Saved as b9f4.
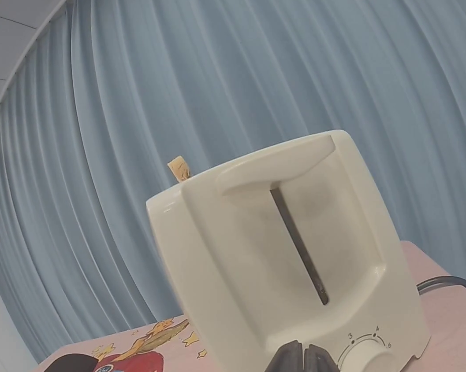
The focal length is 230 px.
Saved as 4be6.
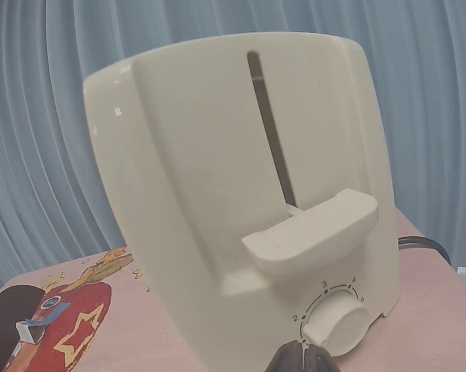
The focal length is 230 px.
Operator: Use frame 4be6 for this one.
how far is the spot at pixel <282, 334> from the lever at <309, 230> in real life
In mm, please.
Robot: 49
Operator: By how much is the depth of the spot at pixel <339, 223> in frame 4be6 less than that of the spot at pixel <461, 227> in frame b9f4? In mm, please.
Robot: 505
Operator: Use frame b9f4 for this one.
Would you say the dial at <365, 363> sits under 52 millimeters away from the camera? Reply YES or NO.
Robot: NO
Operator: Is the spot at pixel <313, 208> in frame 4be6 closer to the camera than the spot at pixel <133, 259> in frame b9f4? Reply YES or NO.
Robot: YES
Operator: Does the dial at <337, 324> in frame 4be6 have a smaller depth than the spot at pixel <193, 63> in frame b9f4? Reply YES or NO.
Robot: YES
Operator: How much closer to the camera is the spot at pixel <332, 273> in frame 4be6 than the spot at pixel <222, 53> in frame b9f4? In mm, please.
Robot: 711
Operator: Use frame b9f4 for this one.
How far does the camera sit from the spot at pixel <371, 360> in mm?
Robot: 73
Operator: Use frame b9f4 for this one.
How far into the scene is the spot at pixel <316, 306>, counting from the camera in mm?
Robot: 94
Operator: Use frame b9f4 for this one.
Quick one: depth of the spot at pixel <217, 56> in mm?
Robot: 802
